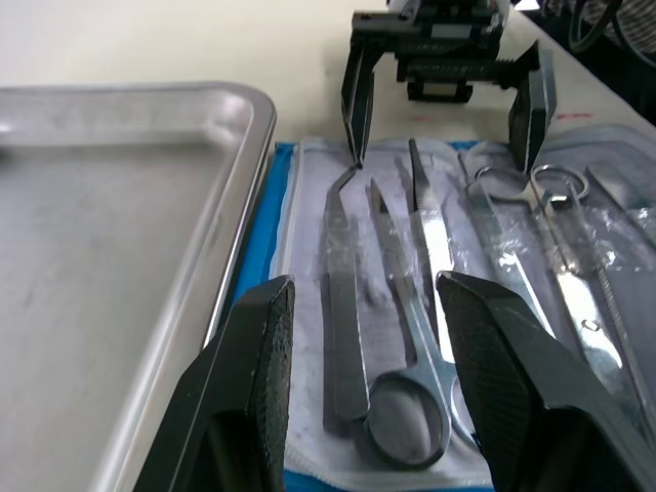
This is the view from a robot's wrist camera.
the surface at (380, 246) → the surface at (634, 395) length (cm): 9.1
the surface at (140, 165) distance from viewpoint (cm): 21.3
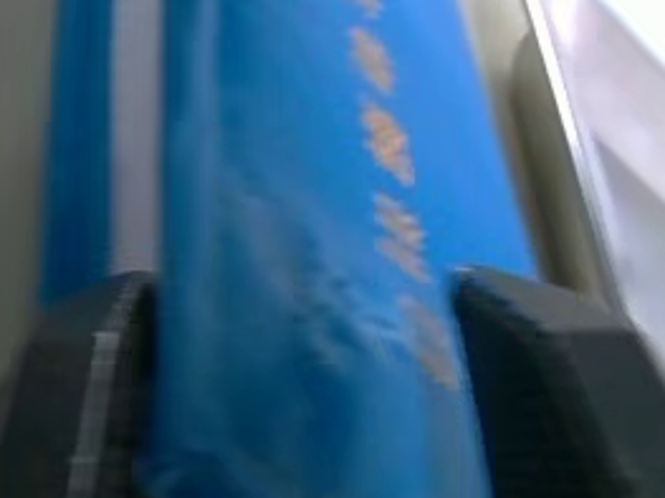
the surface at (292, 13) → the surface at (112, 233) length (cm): 4.4
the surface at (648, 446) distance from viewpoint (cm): 7.0
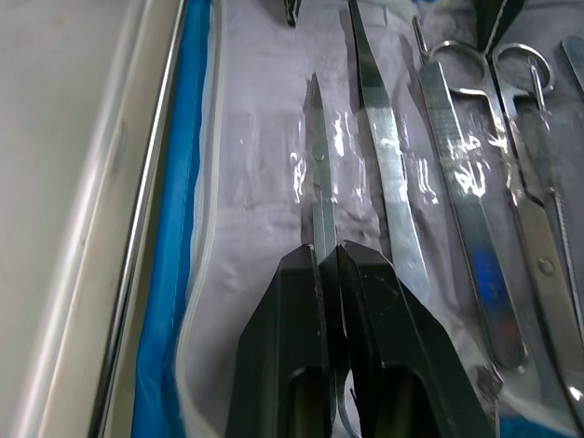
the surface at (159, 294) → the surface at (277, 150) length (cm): 5.7
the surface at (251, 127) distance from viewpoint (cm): 12.4
